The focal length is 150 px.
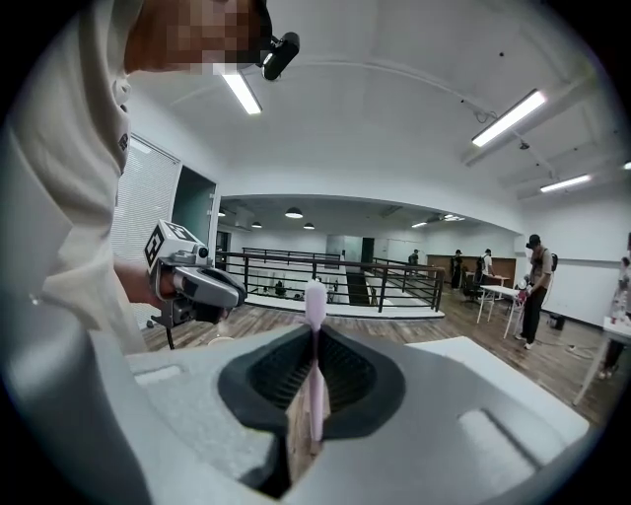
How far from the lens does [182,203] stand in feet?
7.876

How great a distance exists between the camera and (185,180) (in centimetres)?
216.6

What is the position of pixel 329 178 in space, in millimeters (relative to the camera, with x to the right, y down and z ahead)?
(226, -1283, 2492)

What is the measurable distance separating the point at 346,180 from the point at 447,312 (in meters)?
3.600

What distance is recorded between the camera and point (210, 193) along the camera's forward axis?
243.9 centimetres

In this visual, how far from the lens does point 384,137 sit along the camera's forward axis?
234.9 centimetres

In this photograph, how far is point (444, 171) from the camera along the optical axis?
2287mm

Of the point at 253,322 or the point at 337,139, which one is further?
the point at 337,139

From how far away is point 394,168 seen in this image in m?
2.380

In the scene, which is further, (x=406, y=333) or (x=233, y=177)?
(x=233, y=177)

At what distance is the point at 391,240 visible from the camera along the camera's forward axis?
7263 millimetres

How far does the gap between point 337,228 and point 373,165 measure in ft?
16.601

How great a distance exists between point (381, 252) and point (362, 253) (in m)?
1.019

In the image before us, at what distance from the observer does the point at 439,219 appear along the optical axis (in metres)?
4.976

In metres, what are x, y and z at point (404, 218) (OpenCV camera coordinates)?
(4.622, -1.664, 7.103)

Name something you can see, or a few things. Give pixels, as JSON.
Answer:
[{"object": "pink toothbrush", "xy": [315, 296]}]

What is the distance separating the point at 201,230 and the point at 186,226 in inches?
16.26

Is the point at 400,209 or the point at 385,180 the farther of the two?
the point at 400,209
